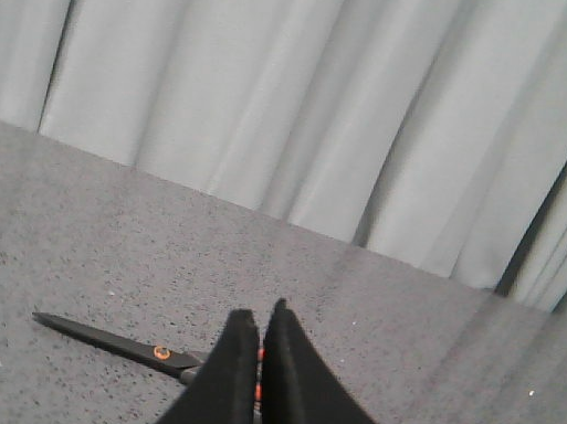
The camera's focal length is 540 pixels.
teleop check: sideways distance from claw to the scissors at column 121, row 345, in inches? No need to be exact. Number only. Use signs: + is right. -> -3
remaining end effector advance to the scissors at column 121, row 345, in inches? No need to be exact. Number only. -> 7
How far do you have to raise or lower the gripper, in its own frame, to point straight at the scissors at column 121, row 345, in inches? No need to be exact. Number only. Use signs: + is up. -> -5
